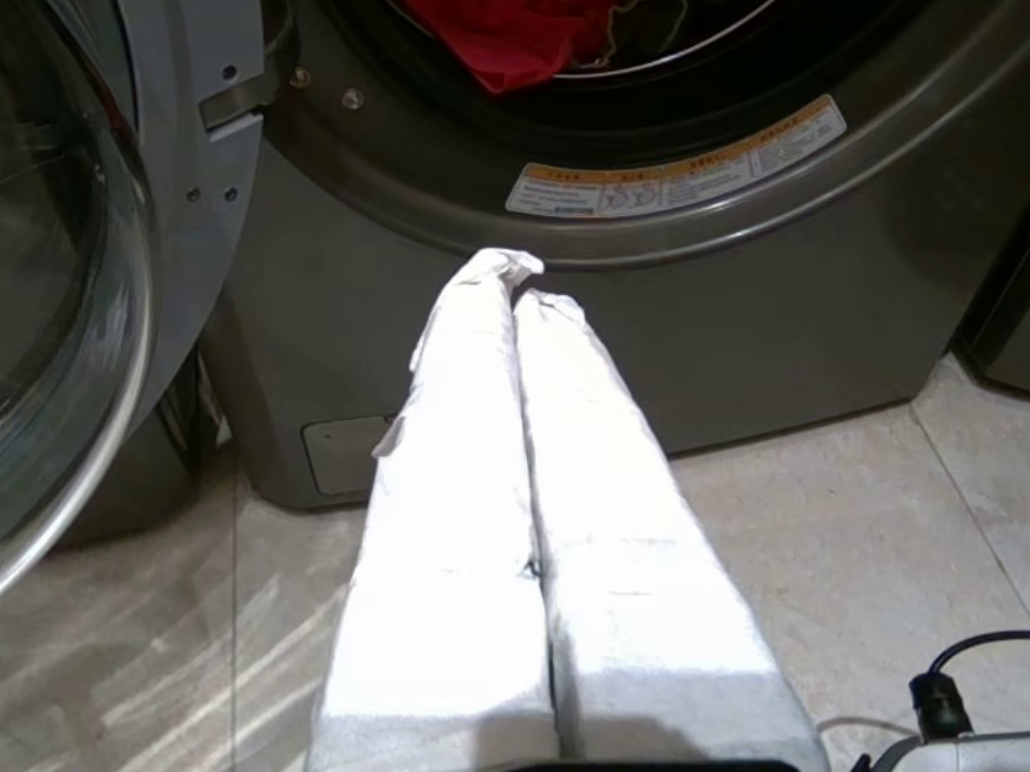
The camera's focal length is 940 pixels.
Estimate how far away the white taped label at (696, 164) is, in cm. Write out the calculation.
True size ≈ 23.4 cm
Endpoints: (508, 208), (844, 130)
Apparent size = √((844 − 508)² + (208 − 130)²) = 345 px
Depth = focal length × true size ÷ apparent size = 940 × 23.4 ÷ 345 = 63.8 cm
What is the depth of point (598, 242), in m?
0.651
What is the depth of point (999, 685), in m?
0.719
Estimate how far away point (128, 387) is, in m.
0.351
